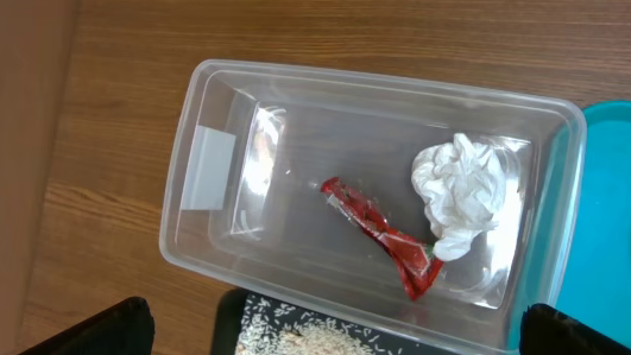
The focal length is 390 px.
Give me the range from the camera to the surface at (117, 131). Answer in mm.
525
Depth comparison between the surface at (0, 140) and the surface at (418, 317): which is farther?
surface at (0, 140)
Tell me whether the surface at (563, 306) is closer to the camera than the surface at (109, 281).
Yes
whats closer to the camera the surface at (603, 80) or the surface at (233, 29)
surface at (603, 80)
What is the distance between the surface at (0, 140) and the surface at (117, 131), measured point to point? Answer in mm.
136
